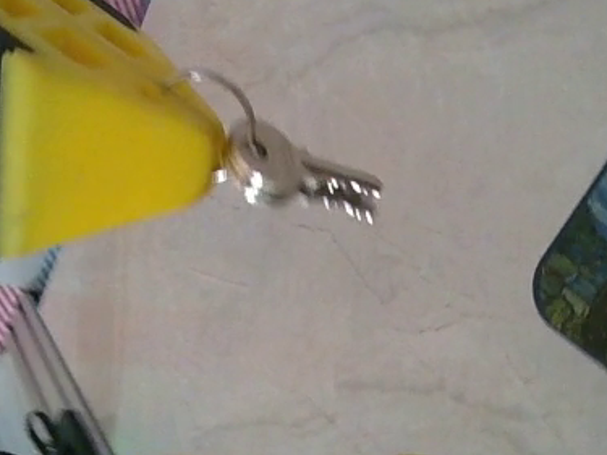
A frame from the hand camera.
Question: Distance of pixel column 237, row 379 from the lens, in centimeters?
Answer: 38.9 centimeters

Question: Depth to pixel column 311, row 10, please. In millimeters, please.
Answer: 420 millimeters

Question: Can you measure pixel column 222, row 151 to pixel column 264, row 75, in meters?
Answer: 0.337 meters

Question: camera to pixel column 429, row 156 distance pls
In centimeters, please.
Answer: 31.7 centimeters

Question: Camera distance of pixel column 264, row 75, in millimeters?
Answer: 442 millimeters

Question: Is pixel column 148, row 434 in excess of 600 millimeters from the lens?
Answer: No

